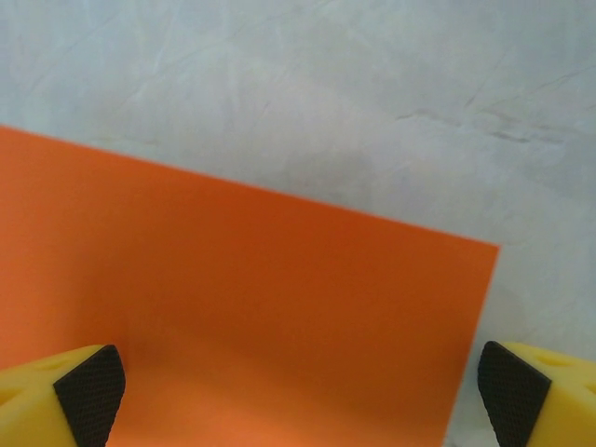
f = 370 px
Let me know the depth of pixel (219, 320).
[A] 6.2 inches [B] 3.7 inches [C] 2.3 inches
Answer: [B]
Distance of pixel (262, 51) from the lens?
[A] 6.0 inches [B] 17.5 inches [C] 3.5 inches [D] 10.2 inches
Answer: [C]
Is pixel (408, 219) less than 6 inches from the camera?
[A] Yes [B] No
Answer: [A]
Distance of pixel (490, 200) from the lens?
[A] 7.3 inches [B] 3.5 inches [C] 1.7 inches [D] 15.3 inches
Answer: [B]
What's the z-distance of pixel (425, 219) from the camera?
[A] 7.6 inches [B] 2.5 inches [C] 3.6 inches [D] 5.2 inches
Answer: [C]
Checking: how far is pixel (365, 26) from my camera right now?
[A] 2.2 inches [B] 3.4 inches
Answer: [B]
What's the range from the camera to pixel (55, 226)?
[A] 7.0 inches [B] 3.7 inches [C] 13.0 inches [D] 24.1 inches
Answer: [B]
